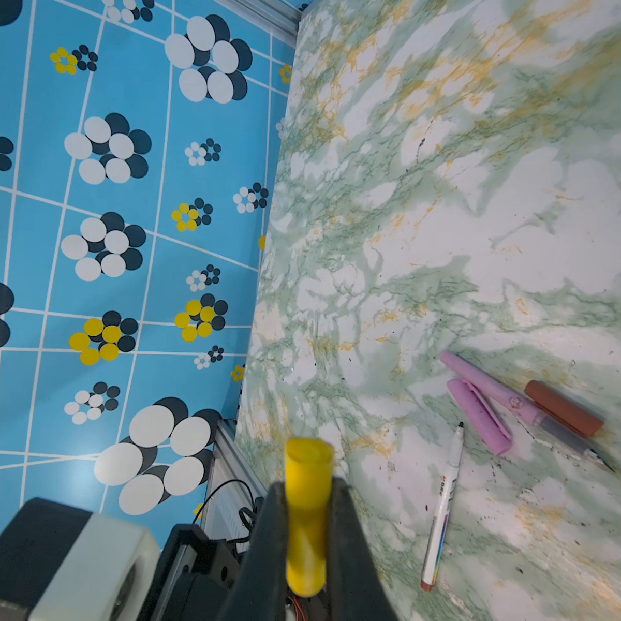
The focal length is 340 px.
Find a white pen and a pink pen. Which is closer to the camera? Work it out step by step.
White pen: pixel (439, 522), depth ~ 27.4 cm
Pink pen: pixel (508, 397), depth ~ 24.0 cm
Compare the depths: 24.0 < 27.4
Answer: pink pen
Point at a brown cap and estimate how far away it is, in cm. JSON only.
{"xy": [580, 421], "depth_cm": 20.4}
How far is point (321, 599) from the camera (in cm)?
38.4
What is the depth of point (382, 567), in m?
0.329
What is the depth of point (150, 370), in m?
0.630
